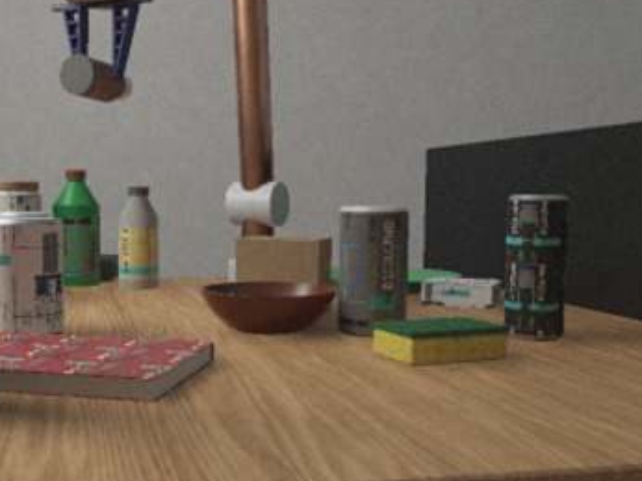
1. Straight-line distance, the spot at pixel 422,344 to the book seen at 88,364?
25.8 centimetres
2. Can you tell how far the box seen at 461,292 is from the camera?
102.6 centimetres
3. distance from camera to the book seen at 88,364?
56.7 centimetres
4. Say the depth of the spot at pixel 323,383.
59.8 centimetres
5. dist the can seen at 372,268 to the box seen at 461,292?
26.7 centimetres
